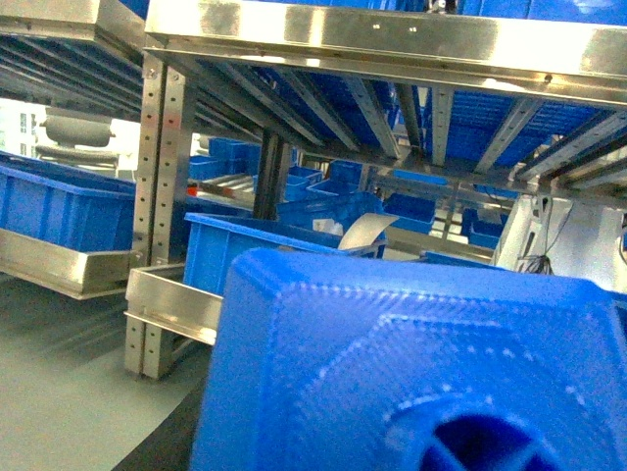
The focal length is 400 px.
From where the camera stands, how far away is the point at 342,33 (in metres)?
0.648

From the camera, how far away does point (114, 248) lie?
41.58 inches

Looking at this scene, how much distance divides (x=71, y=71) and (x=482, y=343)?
152.4 cm

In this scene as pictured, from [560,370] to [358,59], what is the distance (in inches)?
27.23

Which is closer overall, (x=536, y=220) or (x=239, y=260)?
(x=239, y=260)

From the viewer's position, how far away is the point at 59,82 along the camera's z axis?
143.6cm

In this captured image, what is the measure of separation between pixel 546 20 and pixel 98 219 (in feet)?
3.359

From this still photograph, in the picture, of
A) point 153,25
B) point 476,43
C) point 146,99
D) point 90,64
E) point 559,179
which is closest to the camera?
point 476,43

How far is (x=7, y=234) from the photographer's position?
0.977m

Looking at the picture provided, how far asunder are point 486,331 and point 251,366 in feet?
0.126

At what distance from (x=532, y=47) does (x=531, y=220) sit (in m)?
1.419

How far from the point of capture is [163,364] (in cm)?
107.5

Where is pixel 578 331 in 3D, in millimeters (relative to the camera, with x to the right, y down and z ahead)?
(42, 14, 64)

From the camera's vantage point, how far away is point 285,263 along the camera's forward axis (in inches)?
2.86

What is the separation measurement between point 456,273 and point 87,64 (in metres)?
1.319

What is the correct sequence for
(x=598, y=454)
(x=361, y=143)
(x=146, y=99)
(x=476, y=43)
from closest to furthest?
1. (x=598, y=454)
2. (x=476, y=43)
3. (x=146, y=99)
4. (x=361, y=143)

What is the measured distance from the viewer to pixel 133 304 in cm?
84.9

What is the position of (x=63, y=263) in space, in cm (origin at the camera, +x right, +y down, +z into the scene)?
(-60.9, 4.3, 91.3)

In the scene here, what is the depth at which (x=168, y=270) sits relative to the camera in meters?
0.933

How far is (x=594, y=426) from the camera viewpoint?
6.0cm

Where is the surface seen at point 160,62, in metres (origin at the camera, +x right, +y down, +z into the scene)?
(-0.375, -0.421, 0.898)

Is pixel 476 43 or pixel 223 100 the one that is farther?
pixel 223 100

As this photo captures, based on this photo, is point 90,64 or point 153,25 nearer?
point 153,25
